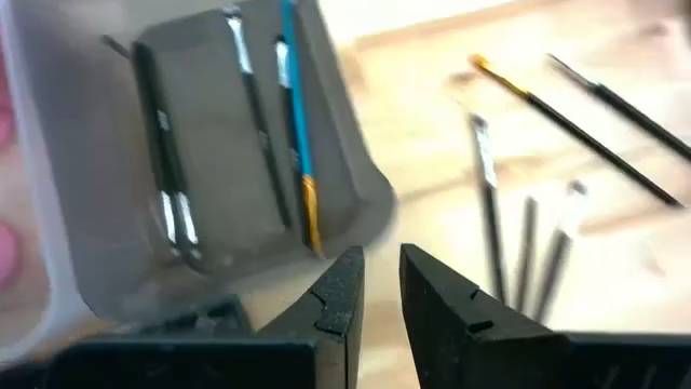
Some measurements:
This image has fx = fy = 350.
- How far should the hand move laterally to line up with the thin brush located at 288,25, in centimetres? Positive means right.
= -5.2
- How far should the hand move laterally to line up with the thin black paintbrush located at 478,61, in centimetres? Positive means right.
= 8.0
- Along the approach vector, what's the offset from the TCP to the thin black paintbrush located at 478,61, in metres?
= 0.164
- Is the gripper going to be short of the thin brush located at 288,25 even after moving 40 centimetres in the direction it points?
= No.
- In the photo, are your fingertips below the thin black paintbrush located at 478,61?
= Yes.
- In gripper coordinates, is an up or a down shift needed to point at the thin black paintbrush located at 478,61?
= up
